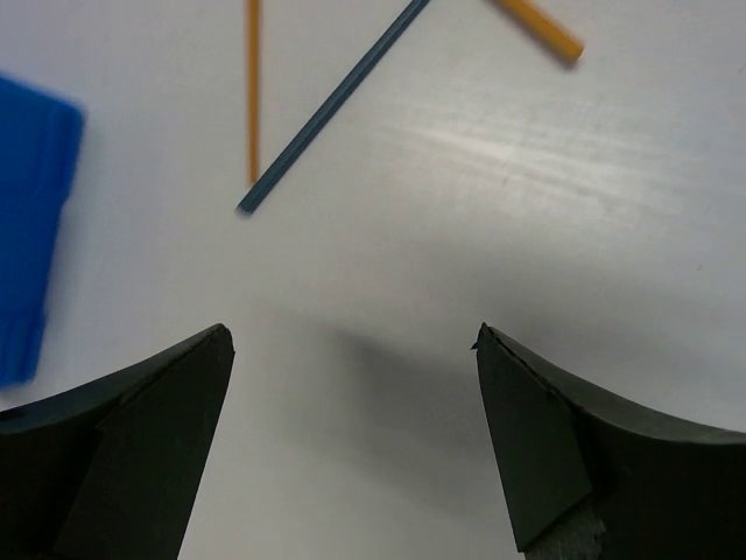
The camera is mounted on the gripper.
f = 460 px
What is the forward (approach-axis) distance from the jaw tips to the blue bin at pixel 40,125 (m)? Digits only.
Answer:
0.143
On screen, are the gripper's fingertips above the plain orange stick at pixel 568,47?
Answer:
no
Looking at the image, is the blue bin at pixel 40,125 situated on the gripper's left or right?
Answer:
left
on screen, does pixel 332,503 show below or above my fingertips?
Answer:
below
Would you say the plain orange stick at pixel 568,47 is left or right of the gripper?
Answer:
right
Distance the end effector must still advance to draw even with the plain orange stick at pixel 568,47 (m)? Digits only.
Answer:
0.114
